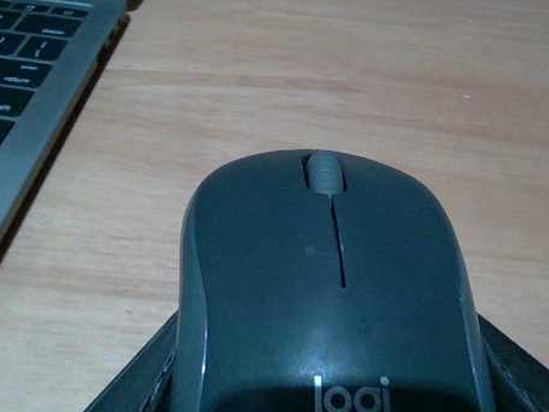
> Between pixel <308, 161> and pixel <284, 322>, which is at greater depth?
Pixel <308, 161>.
> Between pixel <149, 211> and pixel <453, 30>, which is at greater depth?
Pixel <453, 30>.
> What's the camera depth reading for pixel <279, 396>? Measure in inches. Round it.
3 inches.
> How far would I have to move to get from pixel <308, 161> to pixel <149, 211> in a straight line? Measure in inches. Round it.
4 inches.
